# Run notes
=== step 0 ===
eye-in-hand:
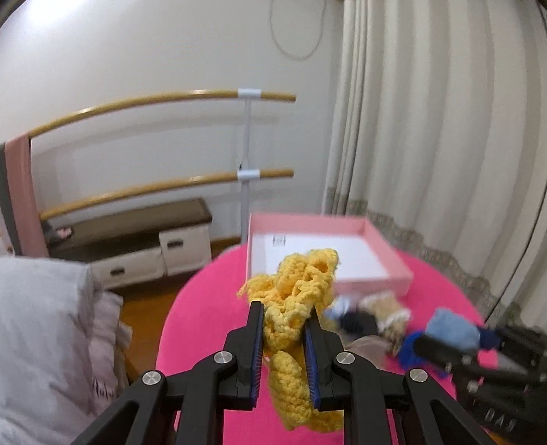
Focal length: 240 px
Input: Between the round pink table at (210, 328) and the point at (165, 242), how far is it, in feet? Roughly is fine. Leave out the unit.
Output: 5
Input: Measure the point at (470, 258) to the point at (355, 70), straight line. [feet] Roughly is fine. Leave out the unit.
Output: 5
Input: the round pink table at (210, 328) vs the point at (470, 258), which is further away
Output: point at (470, 258)
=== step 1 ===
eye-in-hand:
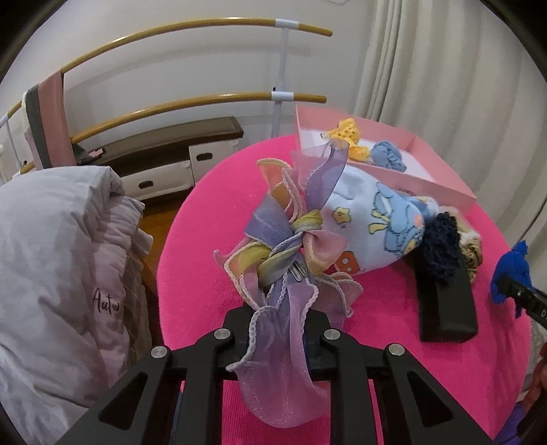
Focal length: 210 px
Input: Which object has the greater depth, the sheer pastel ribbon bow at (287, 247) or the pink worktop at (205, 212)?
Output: pink worktop
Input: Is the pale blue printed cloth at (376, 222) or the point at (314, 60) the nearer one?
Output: pale blue printed cloth at (376, 222)
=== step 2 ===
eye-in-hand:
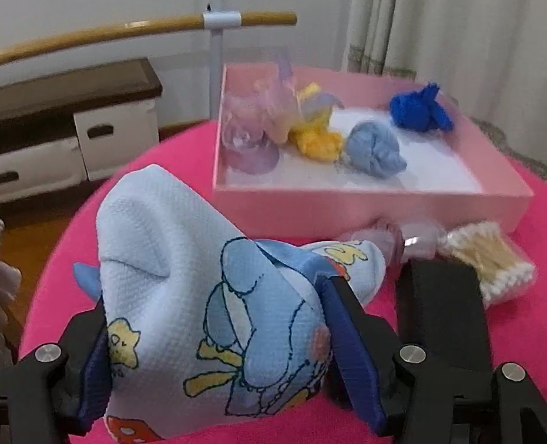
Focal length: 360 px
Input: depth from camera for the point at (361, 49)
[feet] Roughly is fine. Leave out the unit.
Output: 6
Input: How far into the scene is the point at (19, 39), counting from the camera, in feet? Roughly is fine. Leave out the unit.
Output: 4
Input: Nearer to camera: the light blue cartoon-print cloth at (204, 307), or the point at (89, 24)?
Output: light blue cartoon-print cloth at (204, 307)
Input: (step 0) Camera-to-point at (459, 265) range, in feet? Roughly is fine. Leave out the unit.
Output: 4
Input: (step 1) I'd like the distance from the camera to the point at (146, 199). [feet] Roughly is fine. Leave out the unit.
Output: 5
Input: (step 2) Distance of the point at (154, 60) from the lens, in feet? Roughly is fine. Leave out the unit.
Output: 5
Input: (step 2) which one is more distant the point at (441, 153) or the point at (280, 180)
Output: point at (441, 153)
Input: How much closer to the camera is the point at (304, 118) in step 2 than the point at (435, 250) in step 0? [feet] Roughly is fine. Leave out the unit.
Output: 3
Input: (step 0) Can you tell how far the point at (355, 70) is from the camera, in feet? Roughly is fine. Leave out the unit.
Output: 5
